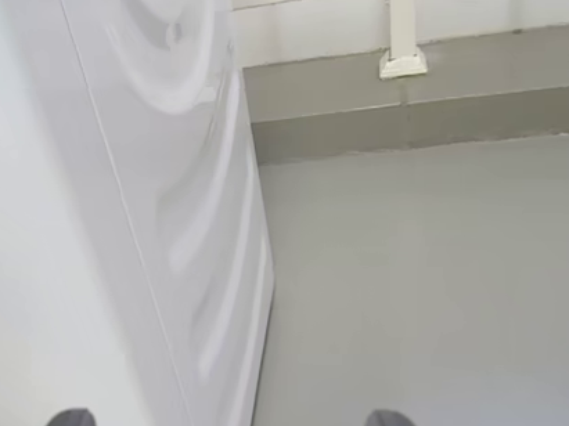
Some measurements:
Find the distance between the point at (x=32, y=271) and the camera. Measure in cm. 30.5 cm
Find the distance between the point at (x=530, y=342) and the camera. Measure in cm. 66.6 cm
Find the distance between the point at (x=453, y=278) and the camera. Measure in cm. 77.3 cm
